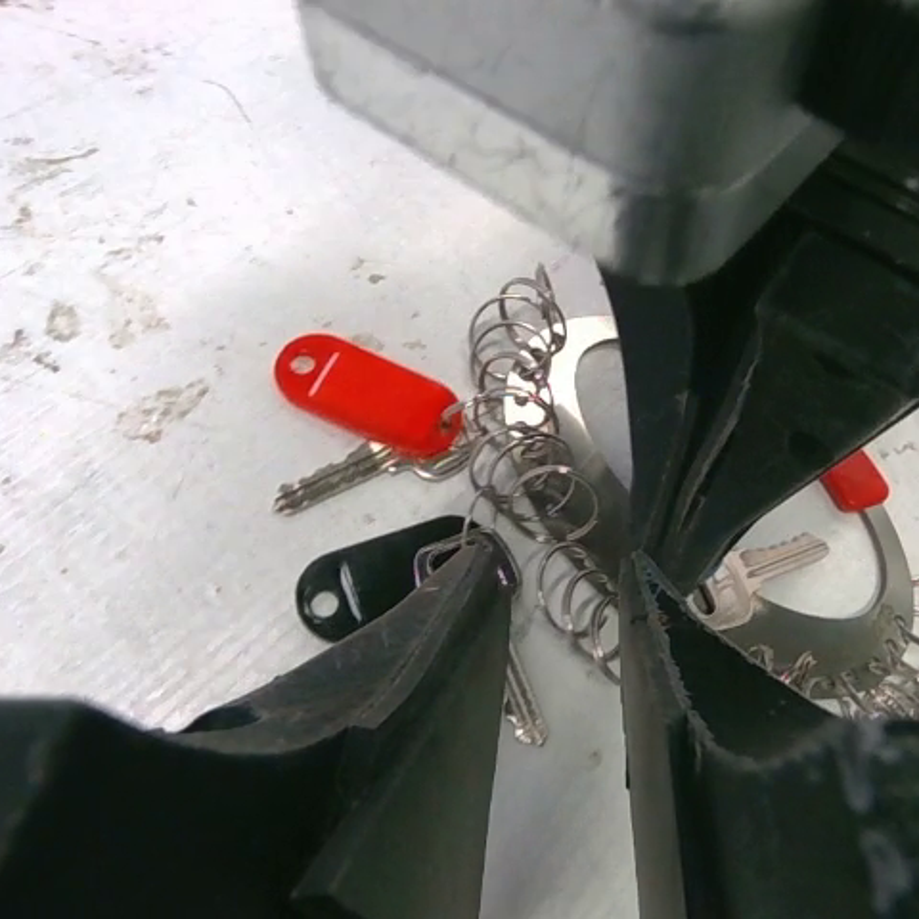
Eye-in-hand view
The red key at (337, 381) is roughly 21 millimeters across.
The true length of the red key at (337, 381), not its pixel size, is 48 millimeters.
